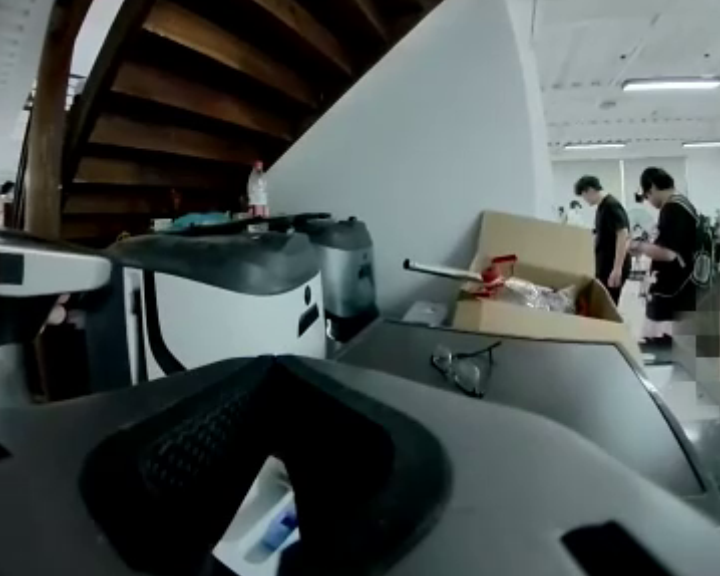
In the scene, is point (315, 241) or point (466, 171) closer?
point (315, 241)

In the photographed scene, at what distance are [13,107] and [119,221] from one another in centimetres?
239.0

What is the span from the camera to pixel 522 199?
149.9 centimetres

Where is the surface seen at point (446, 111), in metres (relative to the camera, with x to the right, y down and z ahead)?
(0.504, -0.902, 1.459)

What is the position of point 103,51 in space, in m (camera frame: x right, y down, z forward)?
(-0.874, -0.792, 0.590)

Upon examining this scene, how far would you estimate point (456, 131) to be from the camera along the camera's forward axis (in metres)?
1.480

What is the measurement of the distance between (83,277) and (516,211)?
1734 millimetres

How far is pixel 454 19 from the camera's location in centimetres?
126.9

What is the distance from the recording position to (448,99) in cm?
143.5

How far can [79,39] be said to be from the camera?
2.301 ft

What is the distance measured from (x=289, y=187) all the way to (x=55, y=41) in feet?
5.196

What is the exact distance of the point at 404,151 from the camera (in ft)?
5.199

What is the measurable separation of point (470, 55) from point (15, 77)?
11.767 ft

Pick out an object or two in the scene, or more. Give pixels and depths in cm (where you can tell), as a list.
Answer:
- staircase [287, 29]: 91.7 cm
- drawer [257, 520]

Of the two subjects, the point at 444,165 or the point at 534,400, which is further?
the point at 444,165

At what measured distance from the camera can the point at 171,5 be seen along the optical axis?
0.595m

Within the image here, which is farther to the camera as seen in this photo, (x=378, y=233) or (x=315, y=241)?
(x=378, y=233)

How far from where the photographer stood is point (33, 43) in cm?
83.8
